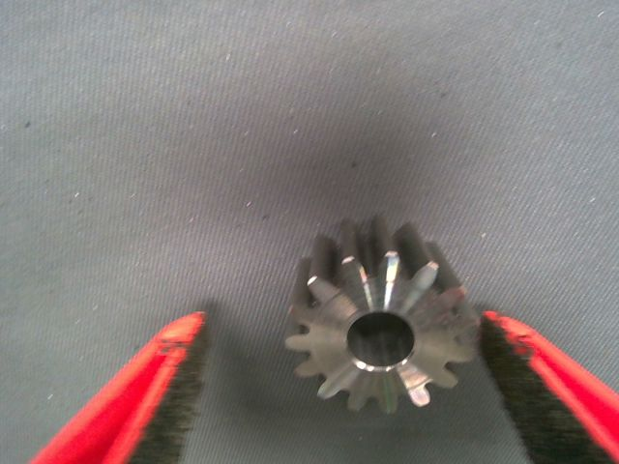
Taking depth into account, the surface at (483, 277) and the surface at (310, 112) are 6.3 centimeters apart.
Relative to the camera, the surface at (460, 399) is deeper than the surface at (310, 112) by 2.7 centimeters.
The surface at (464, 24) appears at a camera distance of 8.0 centimeters.
